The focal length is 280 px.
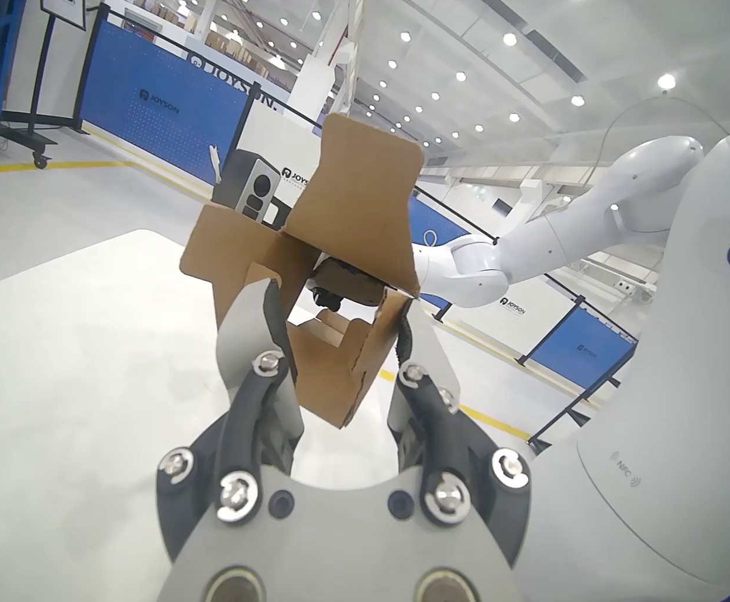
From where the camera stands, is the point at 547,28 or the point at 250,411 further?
the point at 547,28

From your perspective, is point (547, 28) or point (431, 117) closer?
point (547, 28)

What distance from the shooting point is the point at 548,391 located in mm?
3449

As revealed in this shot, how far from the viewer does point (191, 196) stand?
8.611ft

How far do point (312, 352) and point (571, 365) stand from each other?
4.743 meters

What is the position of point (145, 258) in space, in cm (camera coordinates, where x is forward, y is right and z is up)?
(49.6, -41.7, 8.2)

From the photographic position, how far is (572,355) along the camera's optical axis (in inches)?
148.78

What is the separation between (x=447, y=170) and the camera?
253.58 inches

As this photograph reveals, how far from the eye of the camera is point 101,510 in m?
0.197

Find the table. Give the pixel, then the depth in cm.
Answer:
(75, 345), 29.1 cm

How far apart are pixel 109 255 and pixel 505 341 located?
13.493ft

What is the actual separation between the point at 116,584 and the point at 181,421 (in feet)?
0.513

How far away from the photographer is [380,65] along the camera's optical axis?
222.00 inches

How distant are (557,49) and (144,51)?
4.710 metres

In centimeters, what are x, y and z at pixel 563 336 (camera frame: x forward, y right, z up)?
(366.0, 254.7, -46.0)

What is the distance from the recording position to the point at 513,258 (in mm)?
471

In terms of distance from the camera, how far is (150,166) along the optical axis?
8.721 feet

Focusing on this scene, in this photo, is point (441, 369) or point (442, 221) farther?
point (442, 221)
